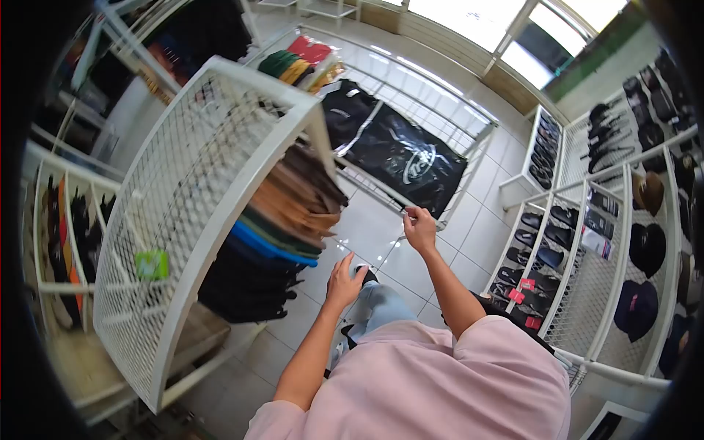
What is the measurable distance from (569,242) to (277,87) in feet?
4.415

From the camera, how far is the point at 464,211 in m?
1.475

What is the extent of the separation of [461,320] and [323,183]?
0.520 meters

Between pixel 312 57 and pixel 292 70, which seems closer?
pixel 292 70

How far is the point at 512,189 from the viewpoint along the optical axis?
1515 millimetres

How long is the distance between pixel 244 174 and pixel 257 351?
1368 mm

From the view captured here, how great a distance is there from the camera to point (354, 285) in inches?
19.94

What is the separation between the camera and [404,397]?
222mm

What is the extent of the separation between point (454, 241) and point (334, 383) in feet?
4.323

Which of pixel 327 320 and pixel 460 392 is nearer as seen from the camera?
pixel 460 392

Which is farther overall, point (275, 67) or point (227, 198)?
point (275, 67)

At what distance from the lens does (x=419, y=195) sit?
30.72 inches

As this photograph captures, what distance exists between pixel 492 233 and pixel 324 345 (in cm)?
143.9

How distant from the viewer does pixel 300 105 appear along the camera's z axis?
363 mm

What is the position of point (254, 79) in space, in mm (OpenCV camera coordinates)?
(-240, -301, 379)

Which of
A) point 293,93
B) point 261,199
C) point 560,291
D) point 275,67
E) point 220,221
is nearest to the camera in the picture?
point 220,221

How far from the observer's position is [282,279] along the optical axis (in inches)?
29.87

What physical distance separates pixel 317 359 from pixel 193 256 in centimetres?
30.4

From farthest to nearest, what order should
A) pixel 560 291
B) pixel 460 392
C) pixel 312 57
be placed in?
pixel 312 57 > pixel 560 291 > pixel 460 392

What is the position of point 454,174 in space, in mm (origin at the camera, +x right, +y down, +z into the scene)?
(338, -168, 796)

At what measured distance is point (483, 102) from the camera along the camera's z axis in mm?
1705

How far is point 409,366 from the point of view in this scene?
0.289 m

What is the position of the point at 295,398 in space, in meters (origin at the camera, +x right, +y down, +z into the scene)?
(-0.126, 0.327, 0.298)
